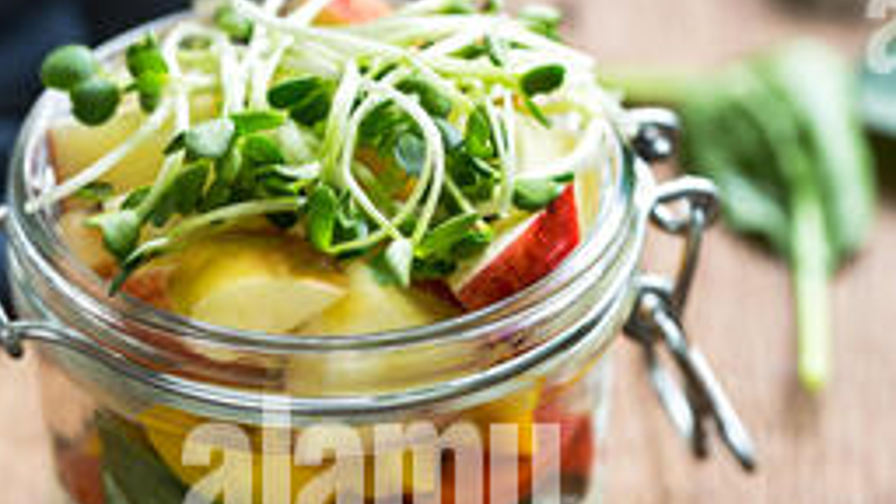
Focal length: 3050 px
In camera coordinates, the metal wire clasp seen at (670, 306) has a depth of 0.469 metres.
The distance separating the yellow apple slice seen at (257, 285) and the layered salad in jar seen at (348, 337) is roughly 0.014 metres.
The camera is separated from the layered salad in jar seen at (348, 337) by 0.412 metres.
